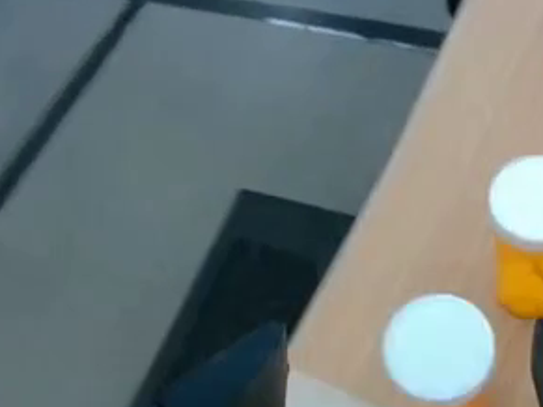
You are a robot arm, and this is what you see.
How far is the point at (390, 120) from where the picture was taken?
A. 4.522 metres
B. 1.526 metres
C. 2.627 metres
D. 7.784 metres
B

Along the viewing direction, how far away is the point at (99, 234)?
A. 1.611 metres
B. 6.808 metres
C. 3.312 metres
A

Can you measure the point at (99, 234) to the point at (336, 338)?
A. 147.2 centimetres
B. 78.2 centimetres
A

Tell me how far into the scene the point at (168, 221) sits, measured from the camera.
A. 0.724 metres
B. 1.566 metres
B

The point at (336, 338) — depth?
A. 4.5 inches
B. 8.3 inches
B

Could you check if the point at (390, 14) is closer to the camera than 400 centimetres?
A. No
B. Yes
B

